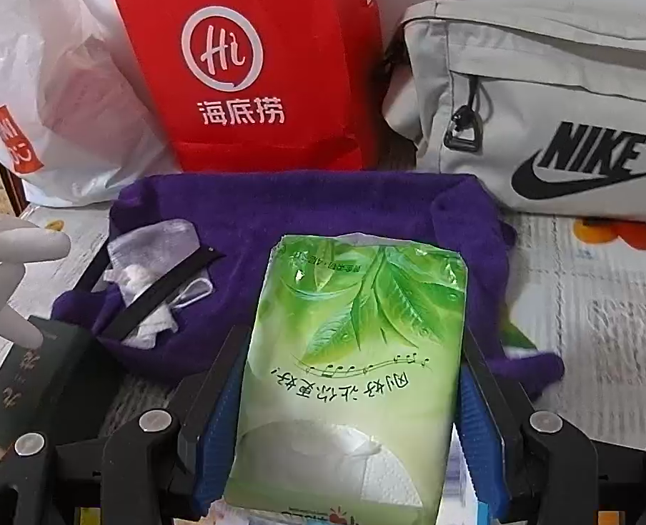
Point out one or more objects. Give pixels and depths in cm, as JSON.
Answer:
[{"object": "tissue pack", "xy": [349, 382], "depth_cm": 10.2}]

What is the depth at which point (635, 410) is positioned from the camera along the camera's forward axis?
0.225 meters

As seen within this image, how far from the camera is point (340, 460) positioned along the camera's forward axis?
93 millimetres

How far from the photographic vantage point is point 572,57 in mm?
272

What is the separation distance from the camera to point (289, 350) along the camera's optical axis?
10.8 centimetres

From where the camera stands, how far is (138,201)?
42.3cm

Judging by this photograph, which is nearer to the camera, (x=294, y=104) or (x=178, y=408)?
(x=178, y=408)

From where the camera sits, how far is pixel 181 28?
34.5 centimetres

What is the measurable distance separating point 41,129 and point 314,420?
1.430ft

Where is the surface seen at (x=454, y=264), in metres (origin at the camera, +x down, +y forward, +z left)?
(0.001, 0.116, -0.035)

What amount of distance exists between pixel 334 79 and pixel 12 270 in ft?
0.927

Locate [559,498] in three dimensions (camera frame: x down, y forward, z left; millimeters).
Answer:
(39, 56, -36)

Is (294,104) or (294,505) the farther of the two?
(294,104)

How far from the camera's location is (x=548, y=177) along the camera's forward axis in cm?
32.0

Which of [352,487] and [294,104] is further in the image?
[294,104]

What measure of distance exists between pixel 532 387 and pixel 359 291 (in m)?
0.177

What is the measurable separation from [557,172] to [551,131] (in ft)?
0.118

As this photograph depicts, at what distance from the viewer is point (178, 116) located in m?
0.430
